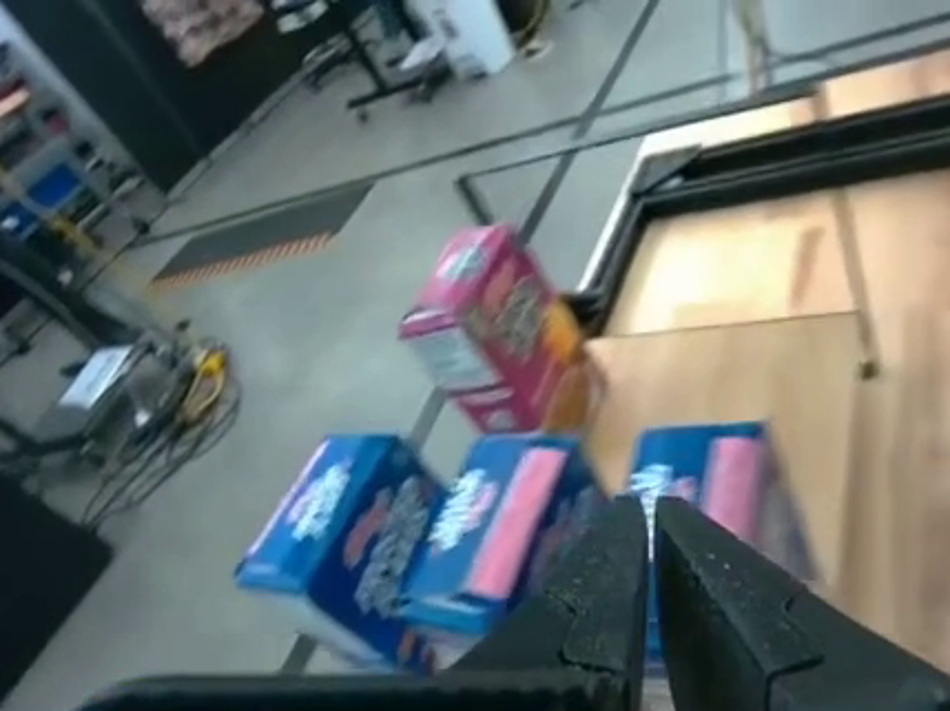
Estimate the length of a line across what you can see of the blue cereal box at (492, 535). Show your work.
Actual size ~ 7.6 cm
Opposite edges: (421, 626), (570, 436)
Apparent size = sqrt((570 - 421)**2 + (626 - 436)**2) = 241 px
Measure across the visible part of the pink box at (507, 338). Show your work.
Actual size ~ 8.2 cm
Opposite edges: (442, 389), (560, 299)
Apparent size = sqrt((560 - 442)**2 + (389 - 299)**2) = 148 px
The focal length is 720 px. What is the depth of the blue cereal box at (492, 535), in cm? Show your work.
Depth = focal length * actual size / apparent size = 720 * 7.6 / 241 = 22.7 cm
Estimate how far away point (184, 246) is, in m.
4.14
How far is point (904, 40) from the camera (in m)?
2.47
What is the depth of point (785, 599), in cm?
7.1
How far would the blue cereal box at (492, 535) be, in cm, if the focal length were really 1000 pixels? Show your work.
Depth = focal length * actual size / apparent size = 1000 * 7.6 / 241 = 31.5 cm
